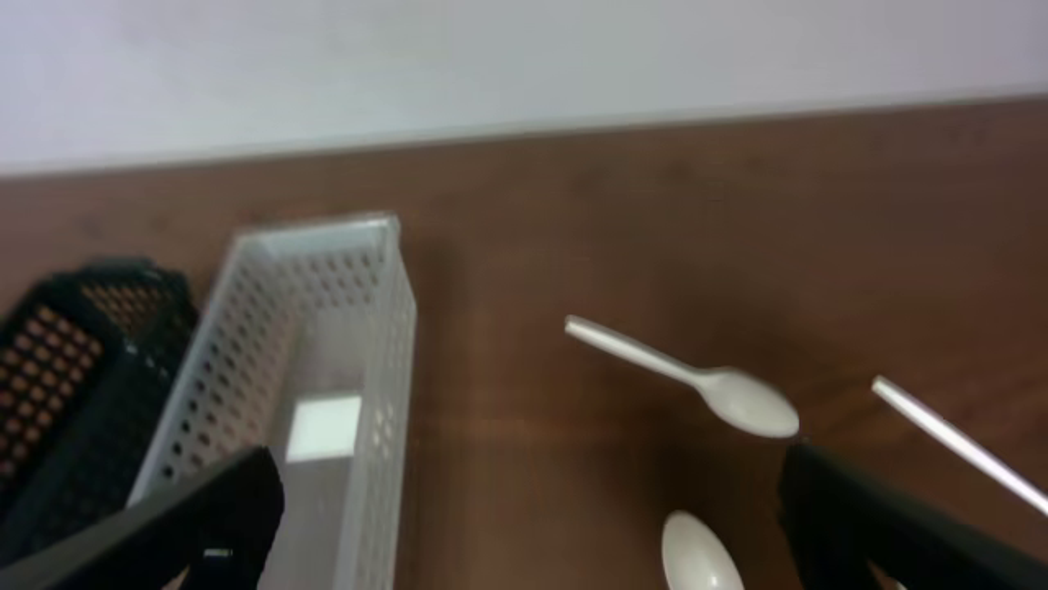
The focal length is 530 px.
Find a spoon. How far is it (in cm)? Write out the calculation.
Position in the image: (750, 407)
Endpoints: (574, 316), (798, 428)
Size in the image = sqrt((798 - 574)^2 + (428 - 316)^2) = 250 px
Real size: about 16.7 cm
Distance from the camera = focal length * real size / size in the image = 530 * 16.7 / 250 = 35.4 cm
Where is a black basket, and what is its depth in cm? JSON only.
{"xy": [95, 333], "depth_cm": 40.2}
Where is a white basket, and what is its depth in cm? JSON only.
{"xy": [303, 338], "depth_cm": 42.6}
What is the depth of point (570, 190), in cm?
50.0
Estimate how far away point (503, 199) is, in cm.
50.4
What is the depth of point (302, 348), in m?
0.42
